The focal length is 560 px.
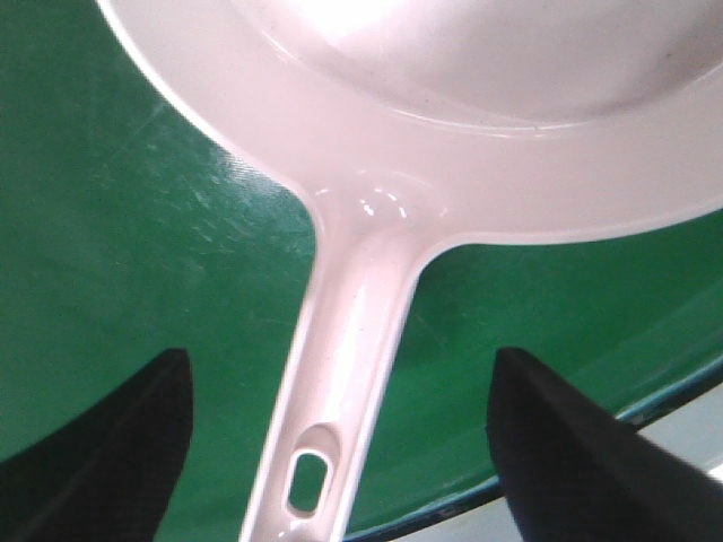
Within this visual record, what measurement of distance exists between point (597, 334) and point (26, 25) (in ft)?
0.845

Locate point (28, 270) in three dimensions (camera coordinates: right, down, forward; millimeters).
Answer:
(-156, 12, 276)

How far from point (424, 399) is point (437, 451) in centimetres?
3.2

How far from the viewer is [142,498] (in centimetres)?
9.5

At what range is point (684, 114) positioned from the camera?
0.545 feet

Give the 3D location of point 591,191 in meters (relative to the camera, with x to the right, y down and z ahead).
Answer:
(0.064, -0.014, 0.147)

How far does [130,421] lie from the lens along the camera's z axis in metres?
0.088

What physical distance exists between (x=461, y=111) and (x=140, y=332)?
0.188 meters

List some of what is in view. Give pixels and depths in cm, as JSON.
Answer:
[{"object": "dustpan handle", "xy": [350, 339], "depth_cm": 15.4}]

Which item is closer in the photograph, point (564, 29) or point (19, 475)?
point (19, 475)

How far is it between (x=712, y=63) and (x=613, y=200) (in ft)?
0.235

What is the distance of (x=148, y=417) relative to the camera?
9.5 centimetres

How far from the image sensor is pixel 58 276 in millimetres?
274

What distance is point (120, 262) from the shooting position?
26.2 cm

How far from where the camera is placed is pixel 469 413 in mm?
256

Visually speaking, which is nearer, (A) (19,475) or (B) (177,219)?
(A) (19,475)

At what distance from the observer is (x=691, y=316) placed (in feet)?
0.698

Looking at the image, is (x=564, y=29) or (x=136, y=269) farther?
(x=136, y=269)
